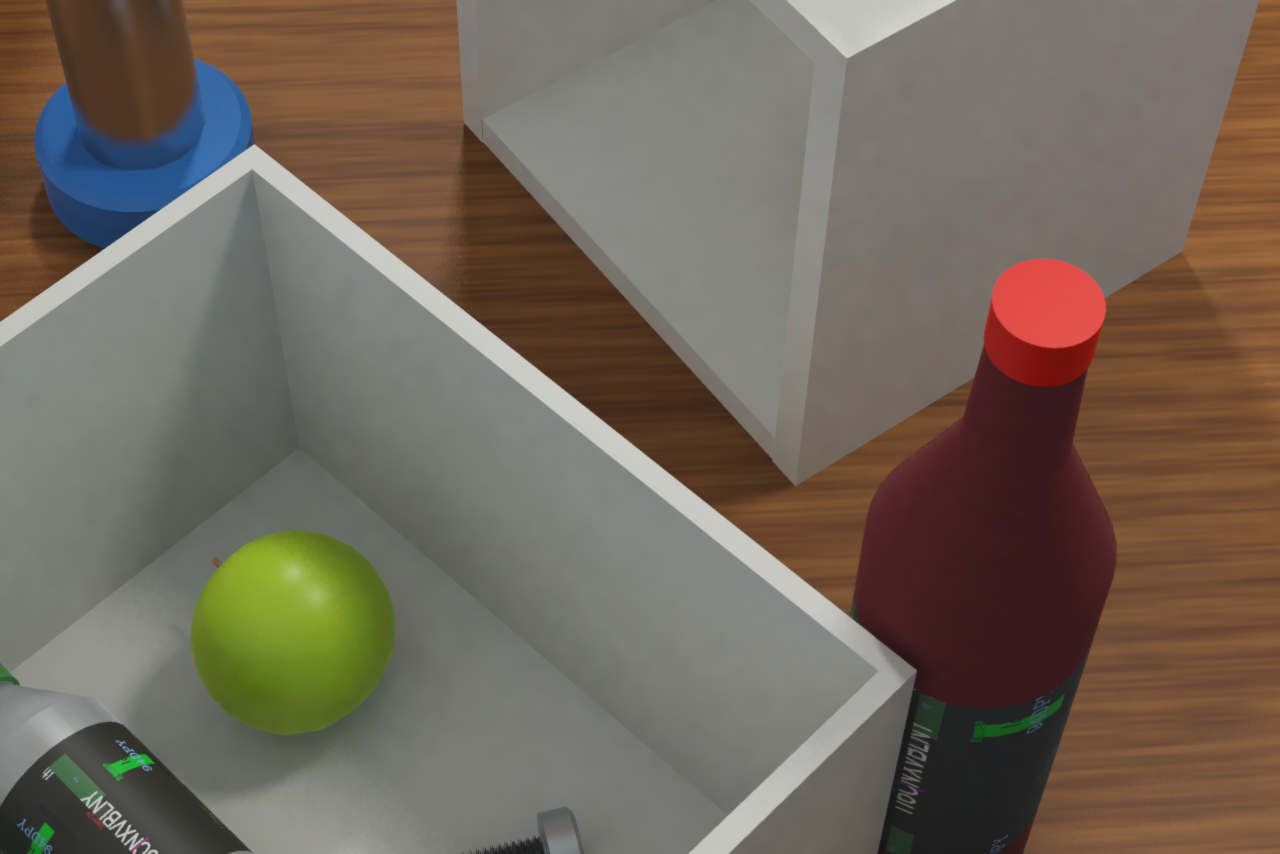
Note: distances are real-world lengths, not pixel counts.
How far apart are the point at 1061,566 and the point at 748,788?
0.631ft

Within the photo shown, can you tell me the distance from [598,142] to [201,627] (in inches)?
12.13

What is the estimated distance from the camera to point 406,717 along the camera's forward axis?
2.968ft

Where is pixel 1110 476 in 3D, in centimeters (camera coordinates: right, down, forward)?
(18.9, 2.0, 97.7)

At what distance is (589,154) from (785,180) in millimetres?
85

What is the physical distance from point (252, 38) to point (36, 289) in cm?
16.6

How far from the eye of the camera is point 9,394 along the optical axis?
0.812 m

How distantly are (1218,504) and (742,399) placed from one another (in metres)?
0.194

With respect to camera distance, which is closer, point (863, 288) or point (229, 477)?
point (863, 288)

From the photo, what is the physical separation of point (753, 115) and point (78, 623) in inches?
14.40

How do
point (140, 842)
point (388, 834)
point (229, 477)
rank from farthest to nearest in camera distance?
point (229, 477) → point (388, 834) → point (140, 842)

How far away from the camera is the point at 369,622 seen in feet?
2.828

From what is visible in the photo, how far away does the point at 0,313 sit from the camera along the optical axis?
3.332 feet

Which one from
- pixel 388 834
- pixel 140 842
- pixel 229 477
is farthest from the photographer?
pixel 229 477

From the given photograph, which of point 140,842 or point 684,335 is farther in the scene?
point 684,335

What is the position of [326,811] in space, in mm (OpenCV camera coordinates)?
(-113, 139, 882)

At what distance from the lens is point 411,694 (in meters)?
0.910

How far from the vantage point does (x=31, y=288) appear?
1.024m

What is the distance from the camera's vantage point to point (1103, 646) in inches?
36.64

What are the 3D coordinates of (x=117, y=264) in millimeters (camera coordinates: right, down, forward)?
(-175, -54, 814)

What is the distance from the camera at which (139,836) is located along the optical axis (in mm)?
796

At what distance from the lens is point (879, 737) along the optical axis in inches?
29.17
